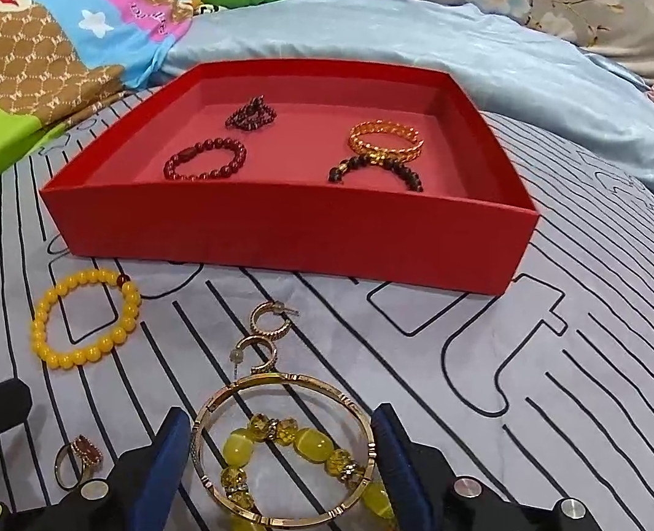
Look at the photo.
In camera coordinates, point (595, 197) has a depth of 26.6 cm.
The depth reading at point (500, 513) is 6.0 cm.
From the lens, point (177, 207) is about 15.8 cm away.
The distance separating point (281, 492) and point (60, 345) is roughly 12.8 cm.
